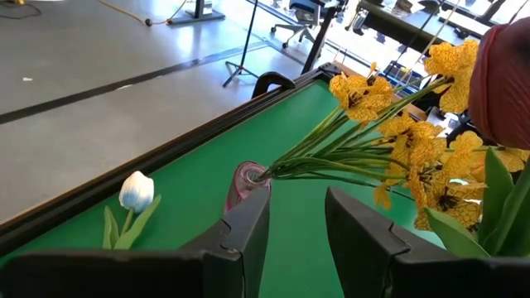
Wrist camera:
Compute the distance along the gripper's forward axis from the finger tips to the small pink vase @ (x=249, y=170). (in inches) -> 7.3 in from the fingertips.
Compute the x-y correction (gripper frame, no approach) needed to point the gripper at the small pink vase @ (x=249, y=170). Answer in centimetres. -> To line the gripper up with the small pink vase @ (x=249, y=170) in its own frame, it should move 3.1 cm left and 6.9 cm down.
